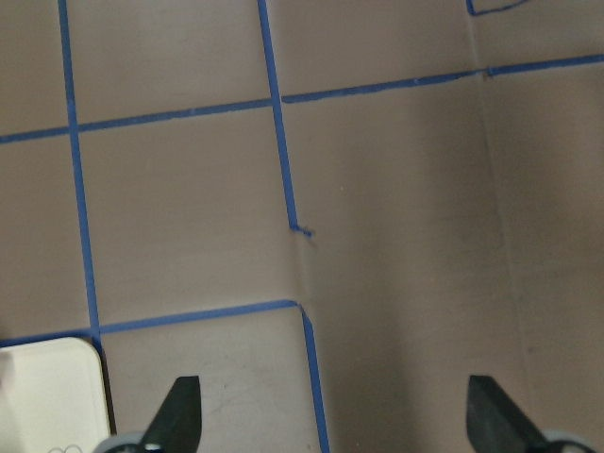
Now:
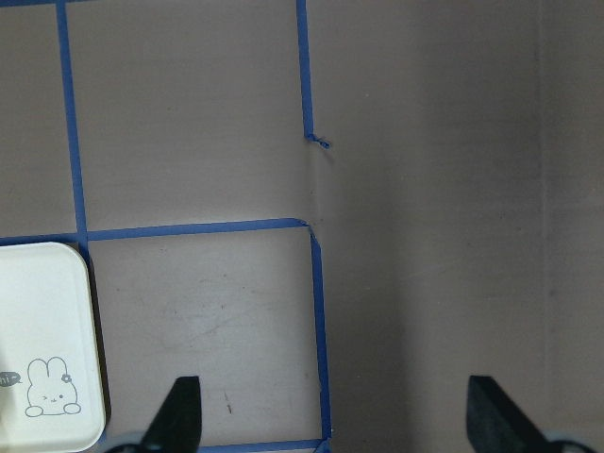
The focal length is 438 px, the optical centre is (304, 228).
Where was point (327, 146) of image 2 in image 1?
[310, 234]
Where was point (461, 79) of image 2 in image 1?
[422, 166]
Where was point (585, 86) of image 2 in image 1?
[533, 163]
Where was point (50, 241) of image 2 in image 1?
[66, 337]
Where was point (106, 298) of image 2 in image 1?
[118, 387]
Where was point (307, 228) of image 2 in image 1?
[298, 308]
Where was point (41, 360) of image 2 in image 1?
[58, 450]
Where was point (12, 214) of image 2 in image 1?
[32, 315]
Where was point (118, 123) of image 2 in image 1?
[125, 227]
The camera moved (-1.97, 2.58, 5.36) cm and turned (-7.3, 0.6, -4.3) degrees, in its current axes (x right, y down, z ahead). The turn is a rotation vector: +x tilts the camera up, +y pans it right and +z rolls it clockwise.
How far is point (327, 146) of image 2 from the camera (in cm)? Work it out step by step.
Same point in image 1: (310, 234)
Lens distortion: small
With the camera's turn undone = (310, 234) rotated by (7.3, -0.6, 4.3) degrees = (307, 178)
Shift in y = 178 - 146 = 32 px
Pixels from centre = 178 - 228 = -50 px
Depth = (focal length * move down - pixels from centre * move ahead) / shift = (438 * 2.58 - (-50) * 5.36) / 32 = (1130.04 - (-268)) / 32 = 1398.04 / 32 = 43.7 cm
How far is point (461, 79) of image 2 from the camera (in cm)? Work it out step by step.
Same point in image 1: (422, 166)
Lens distortion: small
With the camera's turn undone = (422, 166) rotated by (7.3, -0.6, 4.3) degrees = (427, 117)
Shift in y = 117 - 79 = 38 px
Pixels from centre = 117 - 228 = -111 px
Depth = (focal length * move down - pixels from centre * move ahead) / shift = (438 * 2.58 - (-111) * 5.36) / 38 = (1130.04 - (-594.96)) / 38 = 1725 / 38 = 45.4 cm
